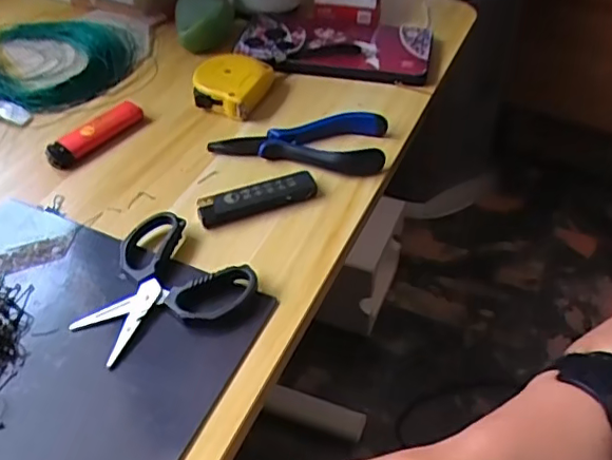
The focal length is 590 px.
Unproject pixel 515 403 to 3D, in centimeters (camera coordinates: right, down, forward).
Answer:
(11.2, 9.3, 31.5)

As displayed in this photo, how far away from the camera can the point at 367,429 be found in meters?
1.12

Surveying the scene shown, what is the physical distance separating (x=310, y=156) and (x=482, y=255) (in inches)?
46.52

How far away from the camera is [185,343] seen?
1.033ft

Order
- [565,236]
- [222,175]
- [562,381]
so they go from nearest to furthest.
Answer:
[562,381]
[222,175]
[565,236]

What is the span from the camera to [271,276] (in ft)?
1.12

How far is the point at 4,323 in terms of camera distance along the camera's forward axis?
0.31m

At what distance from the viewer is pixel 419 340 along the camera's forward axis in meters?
1.28

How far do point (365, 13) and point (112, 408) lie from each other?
413 millimetres

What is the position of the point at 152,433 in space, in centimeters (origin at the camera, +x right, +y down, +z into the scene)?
(-7.3, 9.6, 28.0)

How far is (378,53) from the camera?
49.8cm

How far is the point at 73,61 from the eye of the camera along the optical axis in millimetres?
503

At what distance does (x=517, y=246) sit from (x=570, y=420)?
1.30 metres

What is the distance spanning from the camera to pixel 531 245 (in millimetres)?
1532

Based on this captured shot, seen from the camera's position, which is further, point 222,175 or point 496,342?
point 496,342

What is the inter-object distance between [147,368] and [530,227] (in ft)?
4.74

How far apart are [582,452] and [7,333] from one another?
0.30 meters

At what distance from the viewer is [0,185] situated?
0.40 metres

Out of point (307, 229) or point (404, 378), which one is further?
point (404, 378)

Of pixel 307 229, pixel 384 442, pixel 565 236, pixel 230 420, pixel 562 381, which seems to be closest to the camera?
pixel 230 420

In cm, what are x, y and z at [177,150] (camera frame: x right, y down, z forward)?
(-9.3, -5.8, 42.7)

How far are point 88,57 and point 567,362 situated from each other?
1.429ft

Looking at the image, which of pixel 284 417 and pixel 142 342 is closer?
pixel 142 342
